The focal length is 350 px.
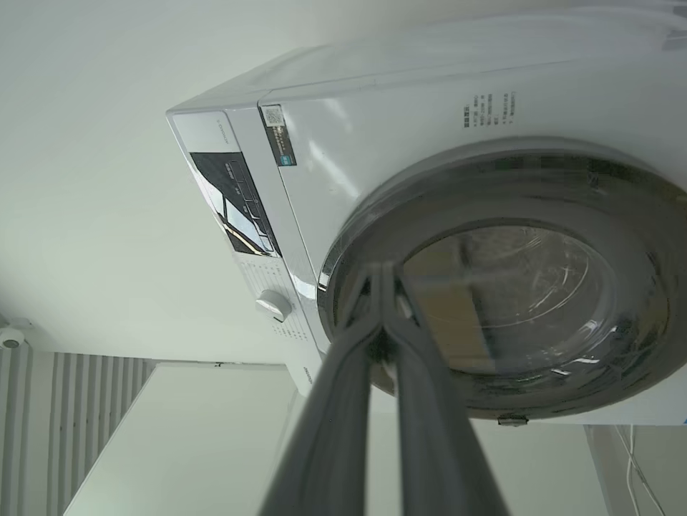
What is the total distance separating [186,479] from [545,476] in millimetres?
1322

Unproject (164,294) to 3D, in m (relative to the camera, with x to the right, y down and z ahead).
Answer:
(-0.751, 0.154, 1.557)

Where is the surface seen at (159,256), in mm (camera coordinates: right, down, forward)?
(-696, -5, 1403)

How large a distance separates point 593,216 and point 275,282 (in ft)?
1.34

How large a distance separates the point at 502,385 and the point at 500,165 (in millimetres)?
401

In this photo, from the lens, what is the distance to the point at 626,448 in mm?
1036

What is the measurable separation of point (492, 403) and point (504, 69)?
0.50 meters

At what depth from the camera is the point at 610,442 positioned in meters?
1.13

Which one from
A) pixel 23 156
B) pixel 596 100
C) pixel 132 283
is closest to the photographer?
pixel 596 100

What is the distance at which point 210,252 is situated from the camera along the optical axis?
1.33 metres

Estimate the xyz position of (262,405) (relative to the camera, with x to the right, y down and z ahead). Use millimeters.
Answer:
(-359, 651, 1606)

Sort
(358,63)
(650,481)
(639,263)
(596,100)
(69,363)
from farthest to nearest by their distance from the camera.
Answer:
(69,363) > (650,481) > (358,63) > (639,263) > (596,100)

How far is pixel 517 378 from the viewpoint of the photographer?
541mm

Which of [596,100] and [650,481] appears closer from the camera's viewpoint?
[596,100]

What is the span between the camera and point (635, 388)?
0.46 m

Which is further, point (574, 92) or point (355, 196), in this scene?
point (355, 196)

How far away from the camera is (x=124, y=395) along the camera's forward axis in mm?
2215

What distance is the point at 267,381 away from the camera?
67.08 inches

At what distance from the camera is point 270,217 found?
45.3 cm

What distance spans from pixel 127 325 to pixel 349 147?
5.960ft

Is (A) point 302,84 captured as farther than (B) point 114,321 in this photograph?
No

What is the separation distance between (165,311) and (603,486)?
1.81m

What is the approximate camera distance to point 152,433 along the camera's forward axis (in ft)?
5.31
